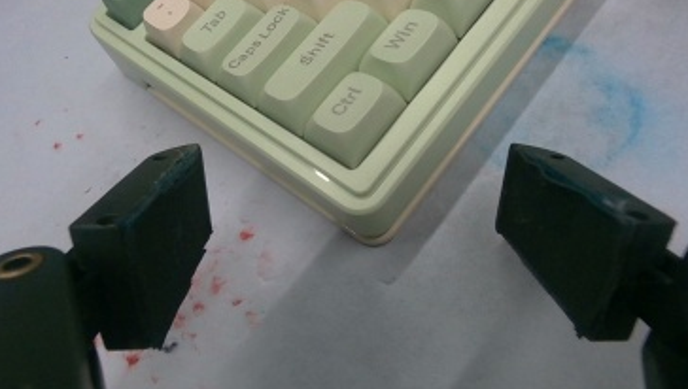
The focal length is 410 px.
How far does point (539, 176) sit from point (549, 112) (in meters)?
0.043

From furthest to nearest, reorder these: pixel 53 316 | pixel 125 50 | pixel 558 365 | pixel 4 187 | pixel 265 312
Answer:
pixel 4 187, pixel 125 50, pixel 265 312, pixel 558 365, pixel 53 316

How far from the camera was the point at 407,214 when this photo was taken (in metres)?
0.113

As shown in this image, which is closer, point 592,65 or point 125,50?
point 592,65

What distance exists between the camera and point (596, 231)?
7.3 cm

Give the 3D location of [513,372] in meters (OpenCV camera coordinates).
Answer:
(0.039, 0.041, 0.094)

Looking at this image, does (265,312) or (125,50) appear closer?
(265,312)

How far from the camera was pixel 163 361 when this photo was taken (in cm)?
11.8

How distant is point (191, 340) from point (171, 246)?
0.159 ft

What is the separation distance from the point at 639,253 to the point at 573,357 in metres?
0.035

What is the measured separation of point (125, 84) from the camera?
179mm

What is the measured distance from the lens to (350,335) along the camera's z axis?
10.7 centimetres

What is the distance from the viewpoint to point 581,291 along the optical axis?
77 millimetres

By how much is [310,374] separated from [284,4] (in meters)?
0.111

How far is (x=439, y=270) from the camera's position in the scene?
10.8 centimetres

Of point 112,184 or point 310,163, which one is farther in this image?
point 112,184

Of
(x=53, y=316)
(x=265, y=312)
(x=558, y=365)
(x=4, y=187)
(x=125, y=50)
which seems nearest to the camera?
(x=53, y=316)

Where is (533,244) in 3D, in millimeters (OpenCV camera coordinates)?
(40, 11, 88)

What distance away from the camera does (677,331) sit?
0.064m

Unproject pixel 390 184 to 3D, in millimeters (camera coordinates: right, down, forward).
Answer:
(11, -3, 101)

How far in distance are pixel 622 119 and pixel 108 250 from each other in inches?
4.97

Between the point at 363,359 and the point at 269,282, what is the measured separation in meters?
0.035

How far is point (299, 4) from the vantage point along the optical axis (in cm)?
12.5
